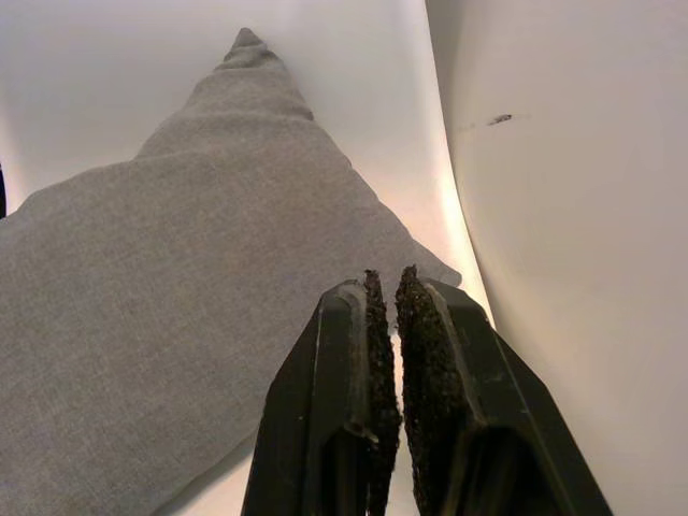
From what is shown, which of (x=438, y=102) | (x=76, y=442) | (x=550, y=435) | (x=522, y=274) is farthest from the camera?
(x=438, y=102)

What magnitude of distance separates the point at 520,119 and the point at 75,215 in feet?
0.96

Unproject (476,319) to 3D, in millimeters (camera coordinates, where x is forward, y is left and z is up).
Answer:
(77, -24, -11)

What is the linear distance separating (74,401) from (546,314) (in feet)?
0.96

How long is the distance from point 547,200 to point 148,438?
0.27m

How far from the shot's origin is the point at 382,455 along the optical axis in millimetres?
63

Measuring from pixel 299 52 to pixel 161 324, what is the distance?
239 mm

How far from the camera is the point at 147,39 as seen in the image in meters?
0.34

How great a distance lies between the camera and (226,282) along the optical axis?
25.9 cm

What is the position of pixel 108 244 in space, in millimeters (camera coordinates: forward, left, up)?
(257, 138, 7)

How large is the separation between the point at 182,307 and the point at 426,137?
0.25m

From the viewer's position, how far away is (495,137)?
1.056ft

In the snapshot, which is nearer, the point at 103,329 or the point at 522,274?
the point at 103,329

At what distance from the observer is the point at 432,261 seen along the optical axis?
339mm

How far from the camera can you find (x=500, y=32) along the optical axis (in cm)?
29.2

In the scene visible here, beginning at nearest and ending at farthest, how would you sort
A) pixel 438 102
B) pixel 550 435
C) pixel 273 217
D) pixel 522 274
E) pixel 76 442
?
pixel 550 435, pixel 76 442, pixel 273 217, pixel 522 274, pixel 438 102

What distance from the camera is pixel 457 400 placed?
64mm

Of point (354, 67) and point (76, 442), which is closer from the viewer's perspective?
point (76, 442)

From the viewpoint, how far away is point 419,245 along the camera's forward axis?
34.2 cm

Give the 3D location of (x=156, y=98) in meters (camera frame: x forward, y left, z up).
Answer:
(0.365, 0.156, 0.133)

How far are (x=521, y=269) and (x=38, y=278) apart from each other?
12.42 inches

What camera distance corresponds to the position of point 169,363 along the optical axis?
237mm
